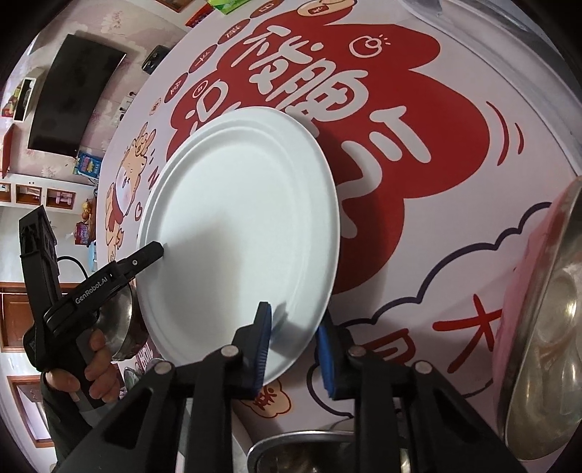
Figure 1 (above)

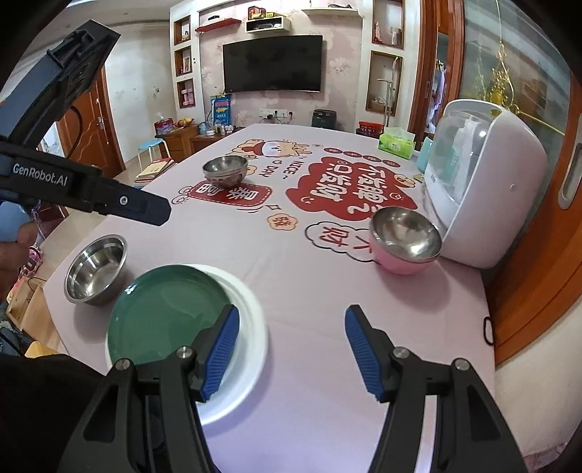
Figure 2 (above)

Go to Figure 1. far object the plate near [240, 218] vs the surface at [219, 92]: The surface at [219, 92].
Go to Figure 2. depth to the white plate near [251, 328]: 0.242 m.
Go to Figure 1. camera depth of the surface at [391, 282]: 0.112 m.
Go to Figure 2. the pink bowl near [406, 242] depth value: 0.323 m.
